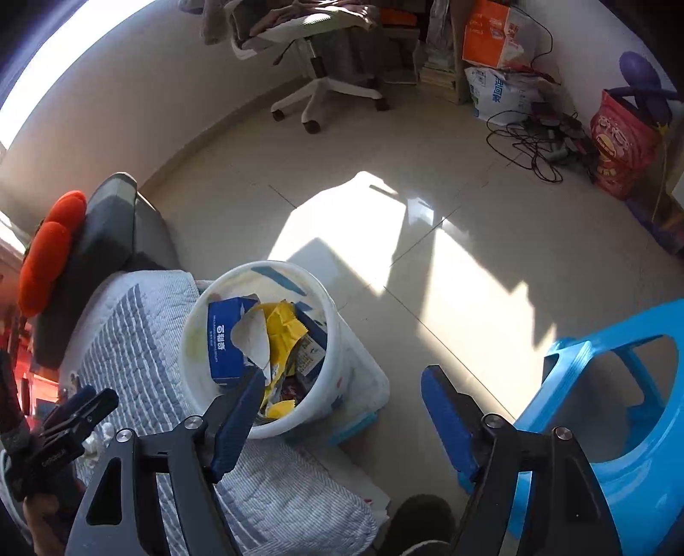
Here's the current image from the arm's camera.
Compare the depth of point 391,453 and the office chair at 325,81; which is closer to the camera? point 391,453
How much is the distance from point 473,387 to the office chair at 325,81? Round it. 53 inches
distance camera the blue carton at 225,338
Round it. 11 inches
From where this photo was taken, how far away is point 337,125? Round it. 38 inches
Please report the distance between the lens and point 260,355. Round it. 11 inches
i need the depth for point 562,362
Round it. 13 inches
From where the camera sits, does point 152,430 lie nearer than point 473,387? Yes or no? yes
